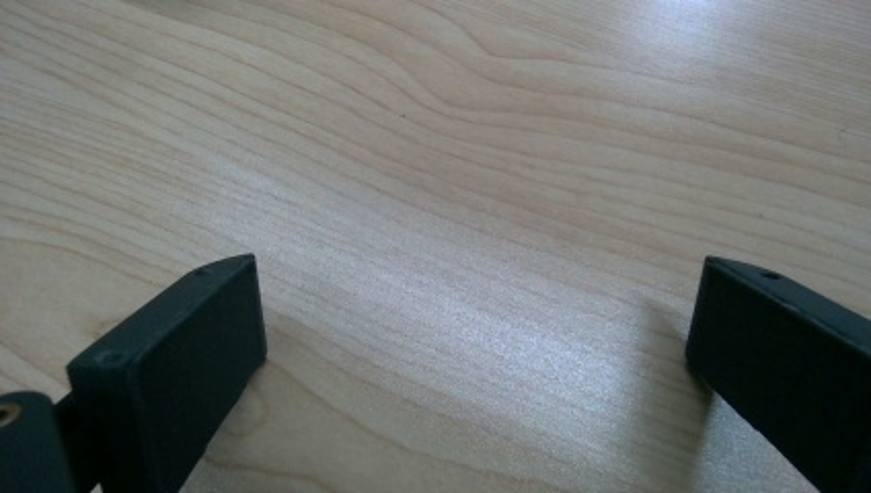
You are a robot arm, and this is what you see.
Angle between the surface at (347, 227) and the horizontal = 0 deg
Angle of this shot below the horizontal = 63 deg
